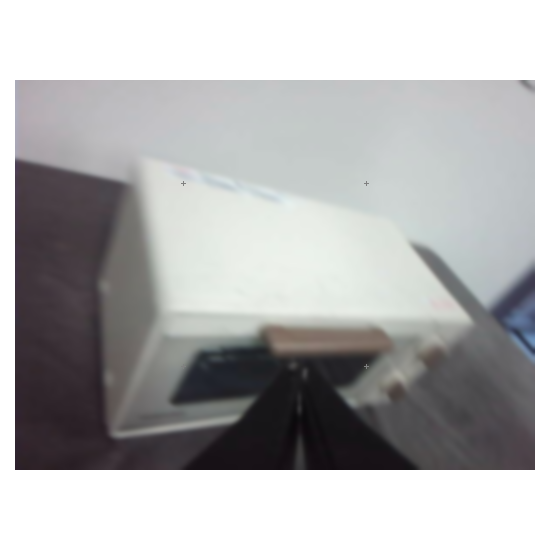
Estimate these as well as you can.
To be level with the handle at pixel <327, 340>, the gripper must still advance 7 in.
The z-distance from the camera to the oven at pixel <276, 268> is 14 in.
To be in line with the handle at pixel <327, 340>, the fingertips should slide 1 in to the right.
